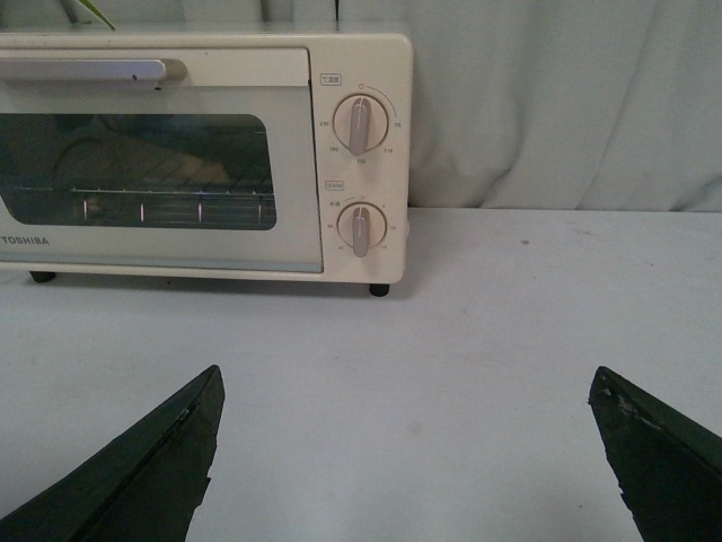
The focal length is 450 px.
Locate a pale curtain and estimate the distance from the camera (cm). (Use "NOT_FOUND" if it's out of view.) <564, 102>, 46.5cm
